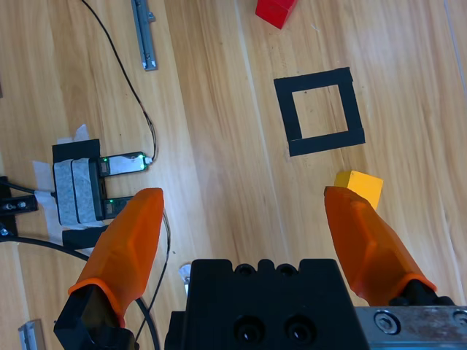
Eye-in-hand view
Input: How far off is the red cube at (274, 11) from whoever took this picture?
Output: 0.344 metres.
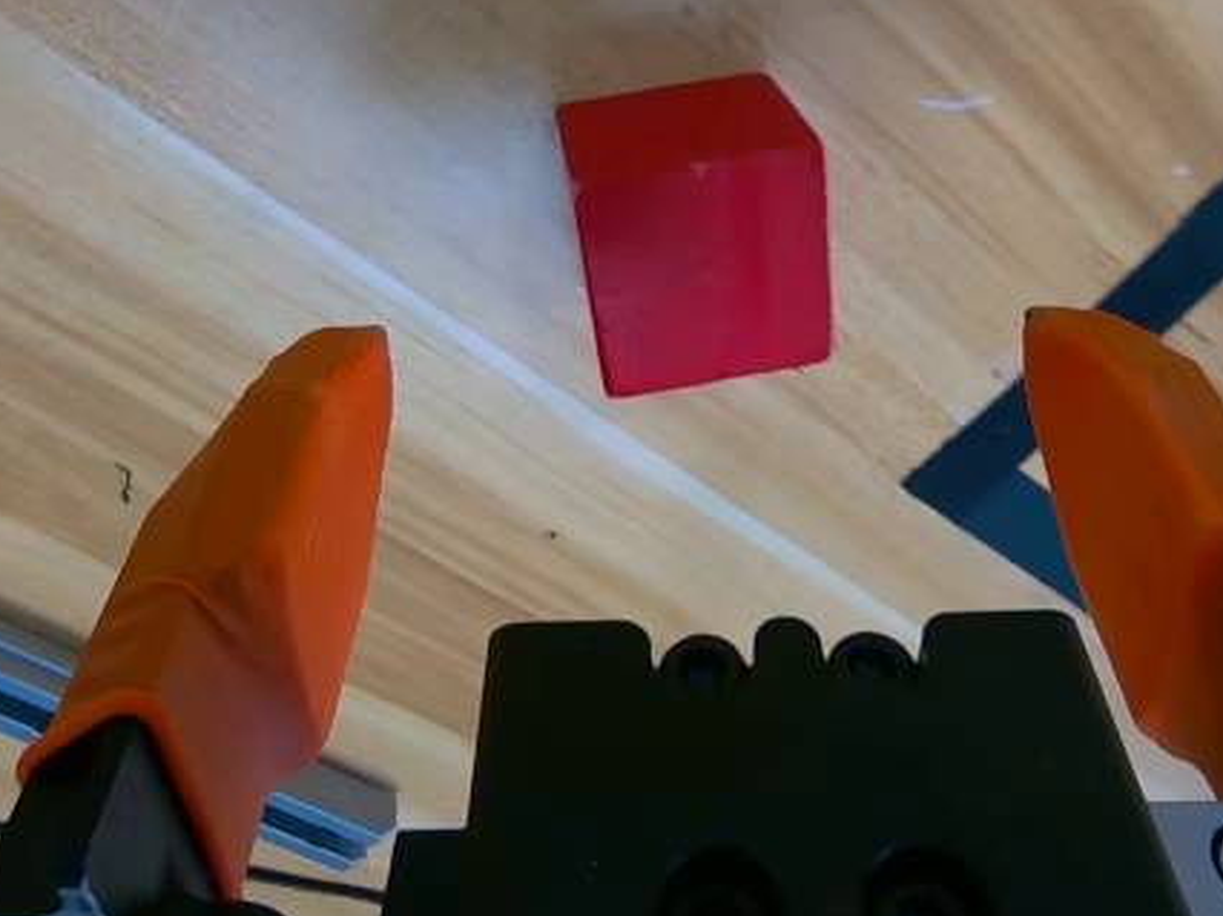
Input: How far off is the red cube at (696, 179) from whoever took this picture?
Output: 0.173 metres.
